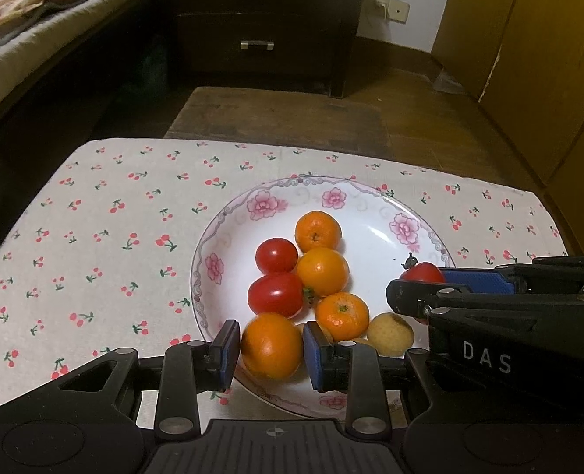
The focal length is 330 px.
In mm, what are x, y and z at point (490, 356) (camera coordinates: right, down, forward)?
(58, 33, 78)

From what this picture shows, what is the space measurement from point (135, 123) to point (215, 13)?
385 millimetres

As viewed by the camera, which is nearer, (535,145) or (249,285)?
(249,285)

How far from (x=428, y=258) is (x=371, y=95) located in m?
0.96

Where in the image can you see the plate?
(228,216)

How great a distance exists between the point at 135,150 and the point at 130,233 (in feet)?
0.39

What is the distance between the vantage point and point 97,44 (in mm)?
453

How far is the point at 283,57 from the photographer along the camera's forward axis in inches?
34.14

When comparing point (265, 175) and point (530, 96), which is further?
point (530, 96)

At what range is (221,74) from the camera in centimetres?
89.4

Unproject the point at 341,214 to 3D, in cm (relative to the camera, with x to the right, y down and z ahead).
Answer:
(4.1, -1.9, 27.3)

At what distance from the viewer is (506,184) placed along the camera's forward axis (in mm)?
832

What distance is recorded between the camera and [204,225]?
10.51 inches

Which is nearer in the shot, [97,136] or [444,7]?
[97,136]

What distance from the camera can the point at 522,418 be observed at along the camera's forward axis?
5.2cm

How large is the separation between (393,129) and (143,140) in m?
0.79

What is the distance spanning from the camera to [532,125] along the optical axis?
68.5 cm

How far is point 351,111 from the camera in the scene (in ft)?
1.43

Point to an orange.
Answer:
(271, 345)
